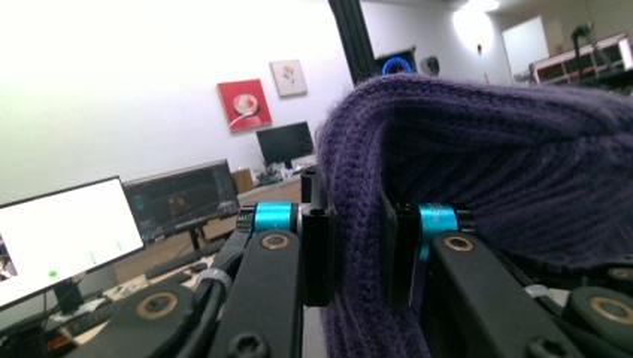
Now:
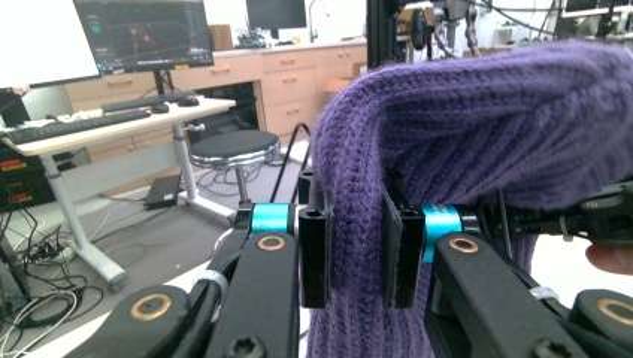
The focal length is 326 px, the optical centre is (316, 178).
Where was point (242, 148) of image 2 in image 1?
hidden
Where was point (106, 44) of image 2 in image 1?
[149, 216]
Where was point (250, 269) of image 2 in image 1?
on the gripper
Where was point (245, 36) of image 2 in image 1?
[263, 174]
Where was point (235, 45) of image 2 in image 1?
[255, 184]
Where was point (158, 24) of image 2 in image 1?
[191, 190]
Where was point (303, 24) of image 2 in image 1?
[312, 151]
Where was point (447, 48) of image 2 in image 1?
hidden
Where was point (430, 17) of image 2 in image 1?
hidden
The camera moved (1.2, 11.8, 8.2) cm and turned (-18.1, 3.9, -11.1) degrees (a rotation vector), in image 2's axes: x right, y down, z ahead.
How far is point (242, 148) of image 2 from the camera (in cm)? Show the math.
Same point in image 1: hidden, so can't triangulate
Depth by eye ≈ 107.0 cm
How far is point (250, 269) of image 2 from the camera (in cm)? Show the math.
Same point in image 1: it moves with the camera, so can't triangulate
Depth by eye ≈ 6.6 cm
